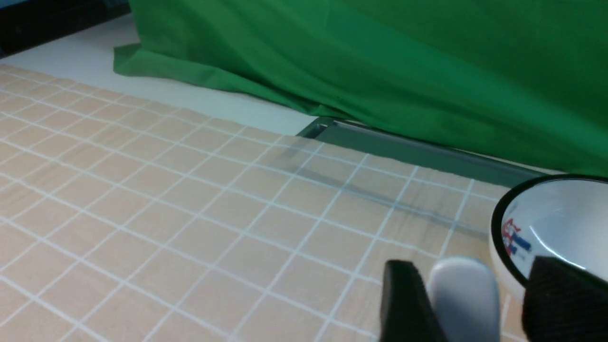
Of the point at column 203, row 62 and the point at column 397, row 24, the point at column 397, row 24 is higher.
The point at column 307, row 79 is 3.2 cm above the table.
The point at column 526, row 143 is 2.1 cm above the table.
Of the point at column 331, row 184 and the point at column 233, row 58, the point at column 233, row 58 is higher.
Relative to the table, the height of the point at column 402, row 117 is 1.7 cm.
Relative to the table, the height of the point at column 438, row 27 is 10.6 cm.
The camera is 24.0 cm above the table.
